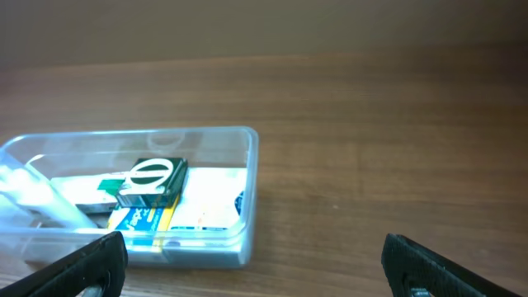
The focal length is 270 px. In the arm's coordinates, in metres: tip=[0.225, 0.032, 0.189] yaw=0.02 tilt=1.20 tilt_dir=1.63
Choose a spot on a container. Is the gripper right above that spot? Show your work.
Container: at (46, 229)
Going straight down, the gripper lands: below the picture
Error right in the picture ≈ -0.214 m
Error up in the picture ≈ 0.074 m
Picture right, in the arm's axes = (cos(yaw), sin(yaw)) = (cos(0.02), sin(0.02)) = (1.000, 0.020)
Picture up, in the arm's axes = (-sin(yaw), cos(yaw)) = (-0.020, 1.000)
Move = error right × picture right + error up × picture up = -0.214 × (1.000, 0.020) + 0.074 × (-0.020, 1.000) = (-0.215, 0.070) m
New position = tip + move = (0.225, 0.032) + (-0.215, 0.070) = (0.010, 0.102) m
Length of the move = √((-0.215)² + 0.070²) = 0.226 m
Lined up (within 0.02 m)? 0.226 ≥ 0.02, so no
